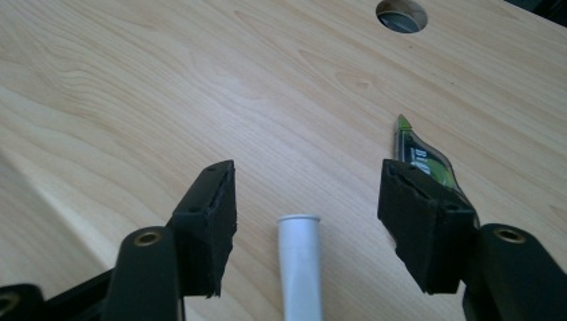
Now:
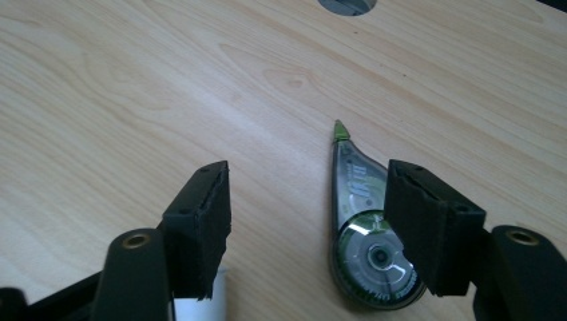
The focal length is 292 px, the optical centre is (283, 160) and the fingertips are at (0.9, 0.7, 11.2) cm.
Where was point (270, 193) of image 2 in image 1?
[345, 169]
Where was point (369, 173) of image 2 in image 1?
[429, 156]
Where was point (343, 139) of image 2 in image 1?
[405, 130]
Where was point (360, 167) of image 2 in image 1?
[421, 151]
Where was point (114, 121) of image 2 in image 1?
[218, 105]
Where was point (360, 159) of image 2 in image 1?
[421, 146]
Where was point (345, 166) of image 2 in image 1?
[409, 150]
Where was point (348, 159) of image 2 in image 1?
[411, 145]
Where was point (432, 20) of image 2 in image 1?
[475, 40]
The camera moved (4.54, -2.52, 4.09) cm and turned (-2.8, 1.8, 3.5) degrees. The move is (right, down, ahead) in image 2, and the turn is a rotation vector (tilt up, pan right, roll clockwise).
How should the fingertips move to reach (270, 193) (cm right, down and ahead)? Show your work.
Match in image 1: (345, 169)
Lens distortion: small
Without the rotation = (345, 169) rotated by (2.8, -1.8, -3.5) degrees = (335, 151)
Parallax in x = 335 - 270 = 65 px
Pixels from centre = 335 - 283 = 52 px
Depth = (focal length * move right - pixels from centre * move ahead) / parallax = (292 * 4.54 - 52 * 4.09) / 65 = (1325.68 - 212.68) / 65 = 1113 / 65 = 17.1 cm
Right of the camera = (x - centre x) * depth / focal length = (270 - 283) * 17.1 / 292 = -0.8 cm
Down from the camera = (y - centre y) * depth / focal length = (193 - 160) * 17.1 / 292 = 1.9 cm
From the fingertips = (right, down, depth) - fingertips = (-0.8, 1.9, 17.1) - (0.9, 0.7, 11.2) = (-1.7, 1.2, 5.9) cm
If I closed now, would that point be between the fingertips? no
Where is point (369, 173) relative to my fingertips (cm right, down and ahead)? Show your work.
Match in image 1: (429, 156)
Lens distortion: small
Without the rotation = (429, 156) rotated by (2.8, -1.8, -3.5) degrees = (417, 133)
Parallax in x = 417 - 369 = 48 px
Pixels from centre = 417 - 283 = 134 px
Depth = (focal length * move right - pixels from centre * move ahead) / parallax = (292 * 4.54 - 134 * 4.09) / 48 = (1325.68 - 548.06) / 48 = 777.62 / 48 = 16.2 cm
Right of the camera = (x - centre x) * depth / focal length = (369 - 283) * 16.2 / 292 = 4.8 cm
Down from the camera = (y - centre y) * depth / focal length = (173 - 160) * 16.2 / 292 = 0.7 cm
From the fingertips = (right, down, depth) - fingertips = (4.8, 0.7, 16.2) - (0.9, 0.7, 11.2) = (3.9, 0.0, 5.0) cm
If I closed now, would that point be between the fingertips? no
